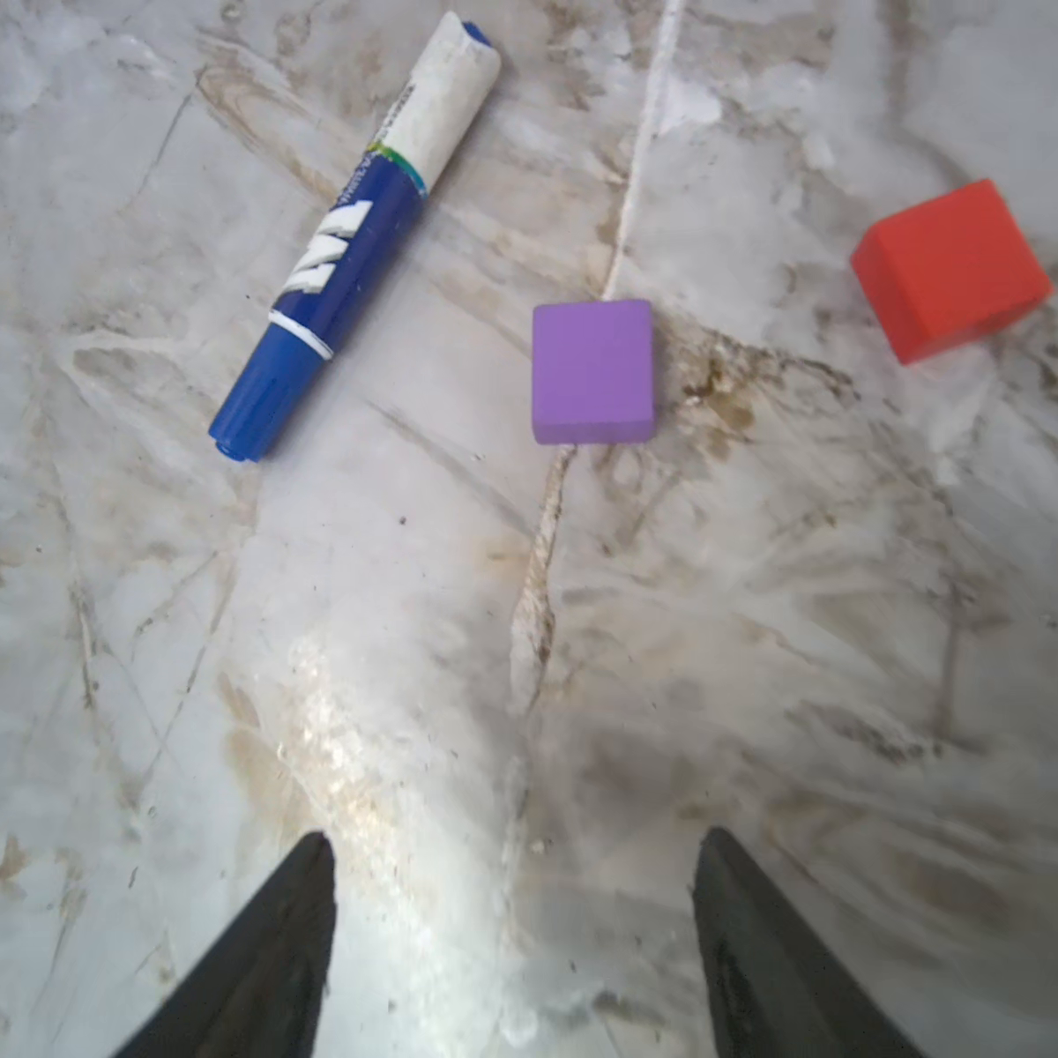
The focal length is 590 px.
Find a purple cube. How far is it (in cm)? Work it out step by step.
Location: (591, 387)
Endpoints: (533, 374), (652, 370)
Size in the image = √((652 − 533)² + (374 − 370)²) = 119 px
Physical size ≈ 2.9 cm
Depth = focal length × physical size / size in the image = 590 × 2.9 / 119 = 14.4 cm
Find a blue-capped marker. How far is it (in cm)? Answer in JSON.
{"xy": [361, 229], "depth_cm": 15.7}
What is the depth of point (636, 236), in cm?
16.5
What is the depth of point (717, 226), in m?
0.163
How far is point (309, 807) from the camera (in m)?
0.149
